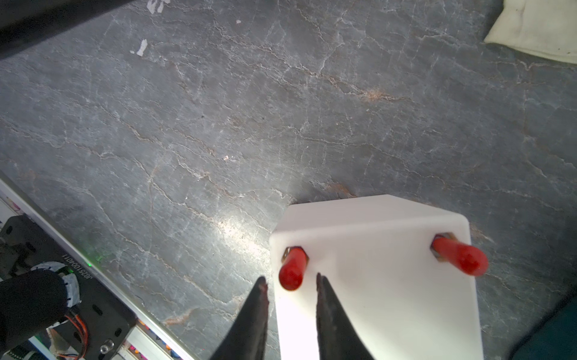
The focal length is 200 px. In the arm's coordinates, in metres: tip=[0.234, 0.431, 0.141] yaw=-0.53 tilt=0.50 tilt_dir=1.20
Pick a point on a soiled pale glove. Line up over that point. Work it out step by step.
Soiled pale glove: pixel (523, 29)
Where the gripper would land: (290, 290)
Gap right in the picture ≈ 0.208 m
Gap up in the picture ≈ 0.182 m
Picture right, in the arm's axes = (cos(yaw), sin(yaw)) = (cos(-0.53), sin(-0.53)) = (0.863, -0.506)
Picture up, in the arm's axes = (-sin(yaw), cos(yaw)) = (0.506, 0.863)
Move = gap right × picture right + gap up × picture up = 0.208 × (0.863, -0.506) + 0.182 × (0.506, 0.863) = (0.272, 0.052) m
Target = tip + move = (0.234, 0.431) + (0.272, 0.052) = (0.506, 0.483) m
Distance to move = √(0.272² + 0.052²) = 0.277 m
Lined up before moving (within 0.02 m)? 0.277 ≥ 0.02, so no
